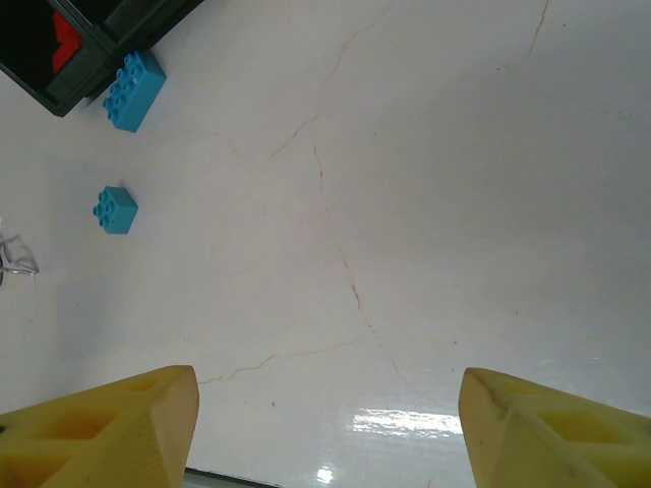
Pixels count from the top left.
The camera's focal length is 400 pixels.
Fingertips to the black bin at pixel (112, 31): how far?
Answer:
Approx. 34.6 centimeters
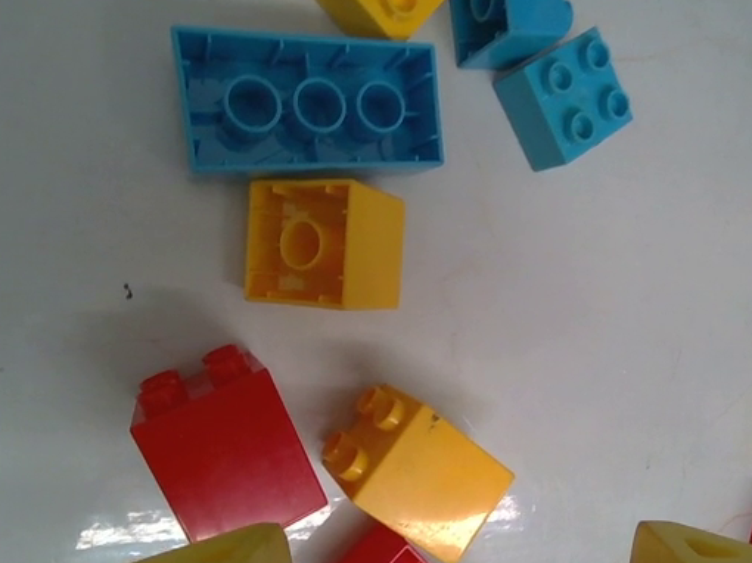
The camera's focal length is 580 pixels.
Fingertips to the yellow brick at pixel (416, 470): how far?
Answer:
Approx. 6.1 centimeters
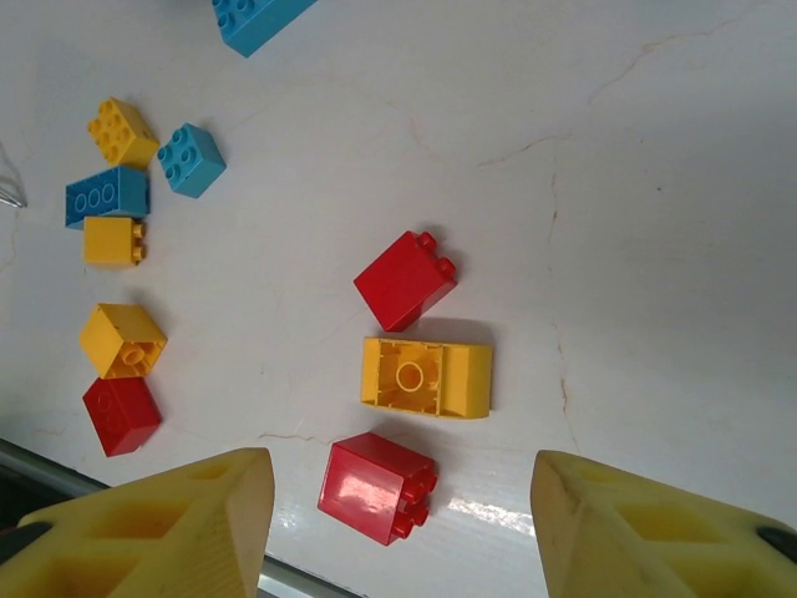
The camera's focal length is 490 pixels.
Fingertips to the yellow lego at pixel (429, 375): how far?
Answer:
Approx. 12.2 centimeters
